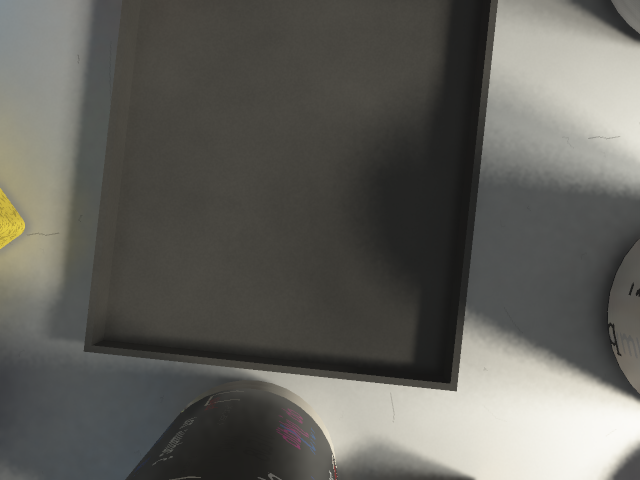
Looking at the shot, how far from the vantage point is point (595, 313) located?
0.248 metres

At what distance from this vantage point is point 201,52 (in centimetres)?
24.5

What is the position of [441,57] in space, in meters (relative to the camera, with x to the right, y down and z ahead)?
(0.041, -0.062, 0.245)

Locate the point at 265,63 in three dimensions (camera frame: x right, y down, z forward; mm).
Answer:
(-18, -60, 245)

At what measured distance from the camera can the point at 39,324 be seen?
0.810ft

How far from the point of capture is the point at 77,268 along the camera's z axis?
0.810ft

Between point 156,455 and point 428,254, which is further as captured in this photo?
point 428,254

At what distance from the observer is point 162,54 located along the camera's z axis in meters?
0.245

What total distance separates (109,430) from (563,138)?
0.605 feet

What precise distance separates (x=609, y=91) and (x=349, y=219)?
0.327 feet

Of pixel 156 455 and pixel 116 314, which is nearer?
pixel 156 455

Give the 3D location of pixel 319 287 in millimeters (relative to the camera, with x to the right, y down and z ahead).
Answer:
(0, 16, 244)

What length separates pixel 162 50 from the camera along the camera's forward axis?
24.5 centimetres

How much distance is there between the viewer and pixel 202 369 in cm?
24.7

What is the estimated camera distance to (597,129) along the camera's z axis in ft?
0.814

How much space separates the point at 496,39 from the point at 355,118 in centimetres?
5.6

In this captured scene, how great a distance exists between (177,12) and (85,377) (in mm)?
128

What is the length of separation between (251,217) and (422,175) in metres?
0.060

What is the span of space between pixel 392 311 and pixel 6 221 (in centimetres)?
12.9

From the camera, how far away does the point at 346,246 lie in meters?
0.244
